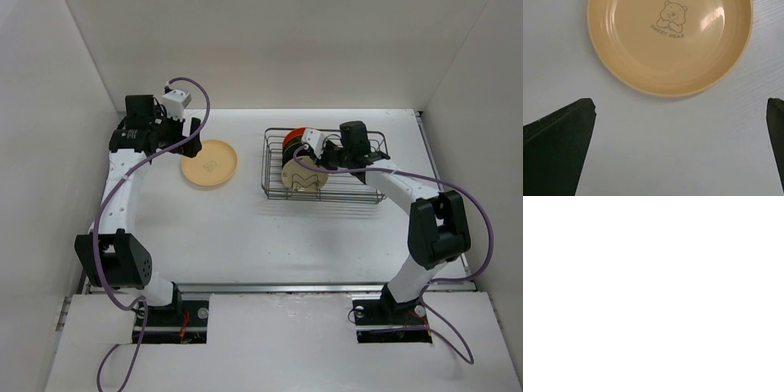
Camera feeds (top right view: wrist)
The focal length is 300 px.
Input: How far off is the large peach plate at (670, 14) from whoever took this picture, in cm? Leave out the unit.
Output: 37.5
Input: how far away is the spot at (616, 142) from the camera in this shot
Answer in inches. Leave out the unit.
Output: 15.6
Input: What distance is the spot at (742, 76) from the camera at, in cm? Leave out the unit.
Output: 37.4
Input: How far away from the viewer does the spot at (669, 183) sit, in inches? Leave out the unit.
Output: 15.4
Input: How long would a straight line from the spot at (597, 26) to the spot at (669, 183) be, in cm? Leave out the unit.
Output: 21.5
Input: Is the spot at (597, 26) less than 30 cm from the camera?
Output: No
